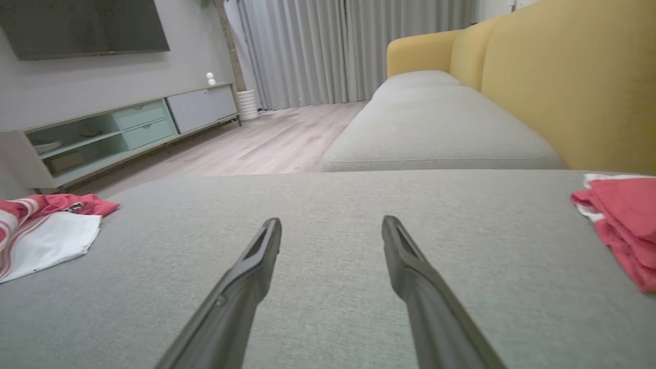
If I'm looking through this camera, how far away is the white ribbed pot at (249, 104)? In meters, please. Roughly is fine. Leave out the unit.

3.3

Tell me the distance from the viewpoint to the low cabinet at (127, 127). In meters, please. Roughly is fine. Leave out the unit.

1.8

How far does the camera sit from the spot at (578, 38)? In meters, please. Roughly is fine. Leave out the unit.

0.5

